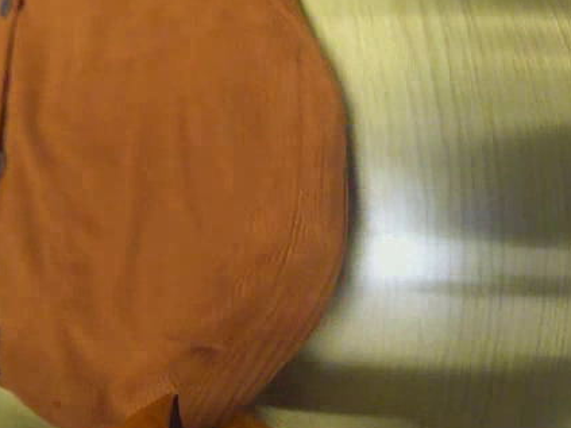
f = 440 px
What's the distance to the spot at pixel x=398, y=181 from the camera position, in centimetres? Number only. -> 15.6
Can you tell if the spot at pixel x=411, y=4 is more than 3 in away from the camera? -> Yep
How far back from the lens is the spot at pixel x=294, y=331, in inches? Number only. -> 6.0
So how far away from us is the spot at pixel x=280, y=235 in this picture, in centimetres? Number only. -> 15.9
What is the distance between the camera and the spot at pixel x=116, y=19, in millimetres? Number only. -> 199
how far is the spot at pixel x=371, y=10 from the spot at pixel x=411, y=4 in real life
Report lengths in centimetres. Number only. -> 1.7
